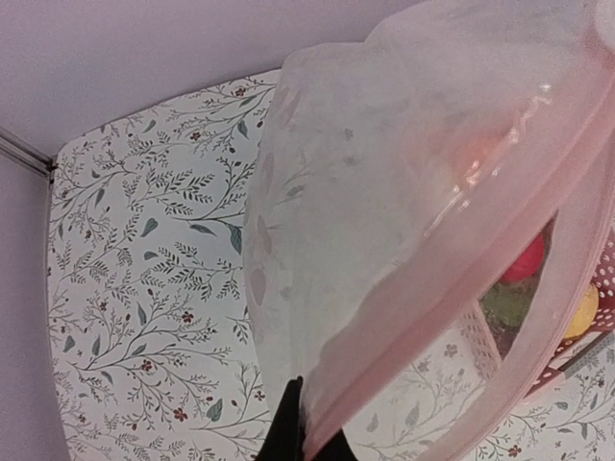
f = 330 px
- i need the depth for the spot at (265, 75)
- approximately 45.3 centimetres
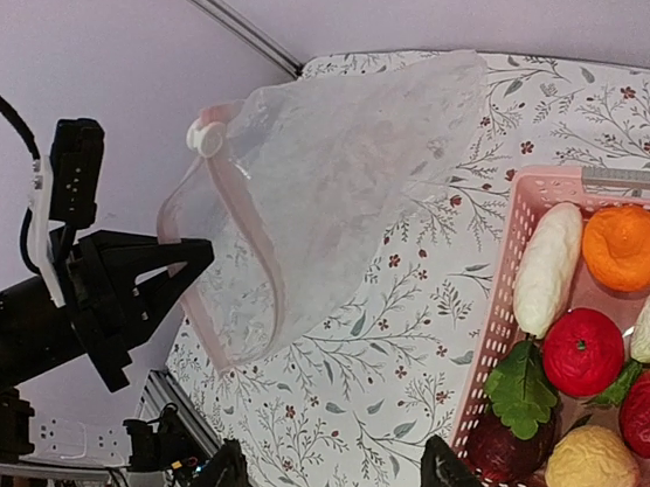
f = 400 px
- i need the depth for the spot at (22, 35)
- approximately 45.8 centimetres
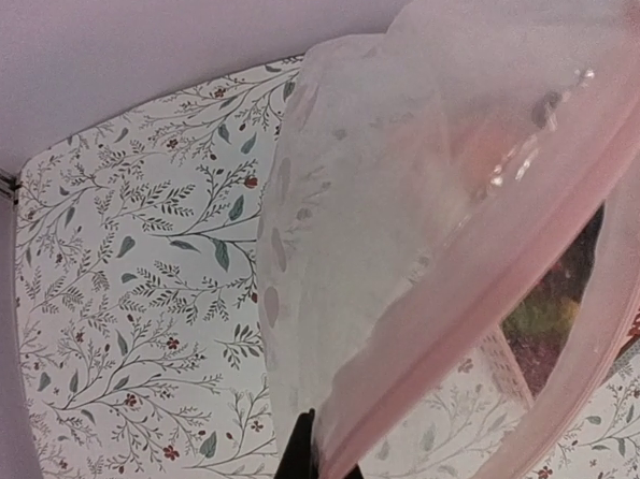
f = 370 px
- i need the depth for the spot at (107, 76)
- approximately 39.7 centimetres
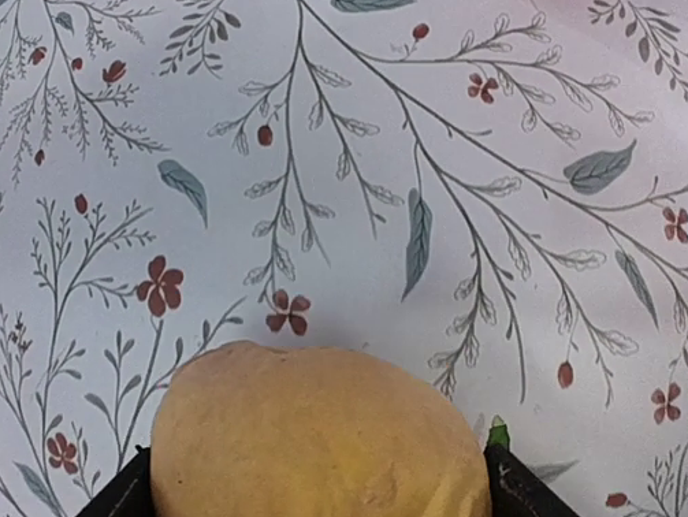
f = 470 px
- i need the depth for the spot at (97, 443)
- approximately 14.2 centimetres
